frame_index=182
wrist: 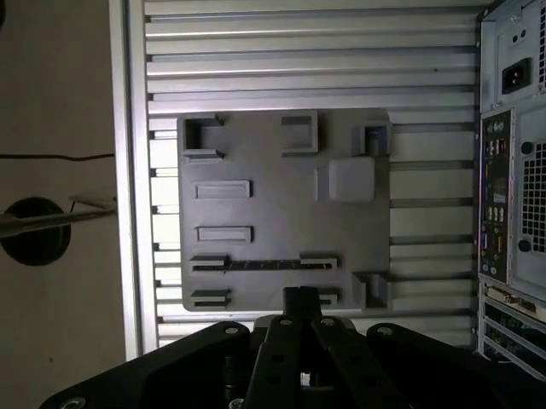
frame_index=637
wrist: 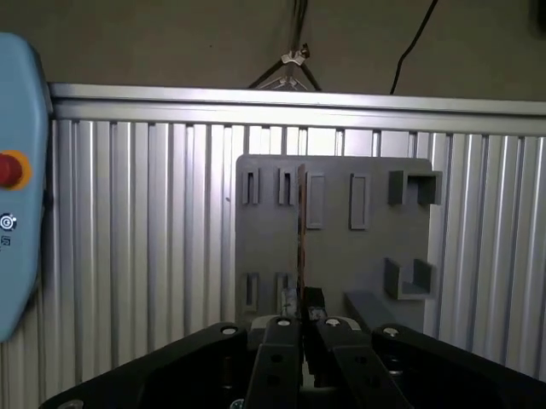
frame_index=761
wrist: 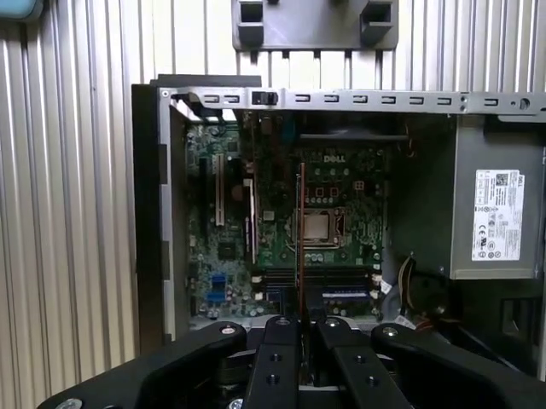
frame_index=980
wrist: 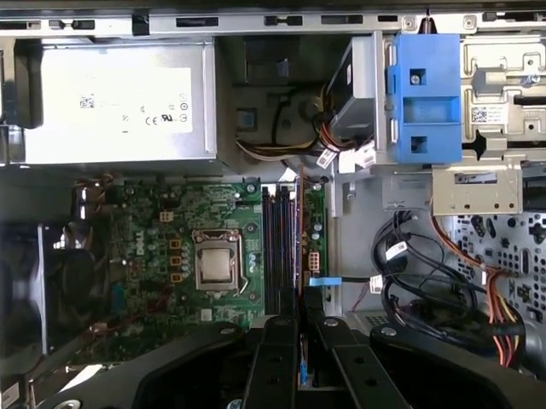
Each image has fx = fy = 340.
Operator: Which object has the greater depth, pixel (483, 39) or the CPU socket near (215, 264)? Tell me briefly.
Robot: Looks like the CPU socket near (215, 264).
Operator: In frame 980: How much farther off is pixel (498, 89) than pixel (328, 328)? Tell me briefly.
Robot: It's 10.5 cm deeper.
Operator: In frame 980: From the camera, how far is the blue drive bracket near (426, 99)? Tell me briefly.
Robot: I'd estimate 21.5 cm.
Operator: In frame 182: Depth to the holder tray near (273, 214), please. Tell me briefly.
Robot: Close to 34.7 cm.
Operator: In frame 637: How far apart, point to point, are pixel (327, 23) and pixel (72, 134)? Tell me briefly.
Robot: Best guess: 99.2 cm.
